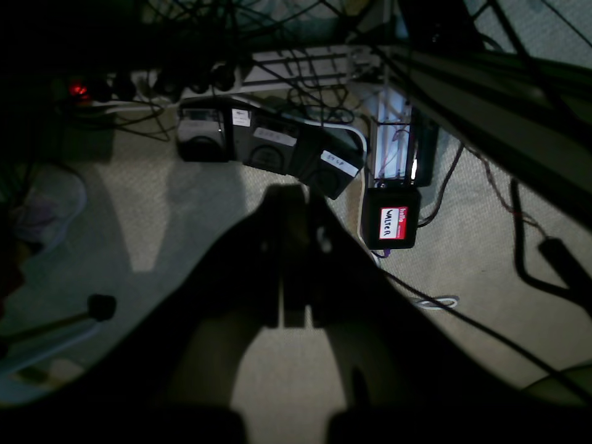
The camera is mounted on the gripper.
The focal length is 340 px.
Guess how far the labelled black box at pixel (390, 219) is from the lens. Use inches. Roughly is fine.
27 in
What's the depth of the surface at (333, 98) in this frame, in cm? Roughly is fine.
63 cm
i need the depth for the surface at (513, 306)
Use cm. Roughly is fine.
95 cm
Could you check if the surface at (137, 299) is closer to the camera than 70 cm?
Nope
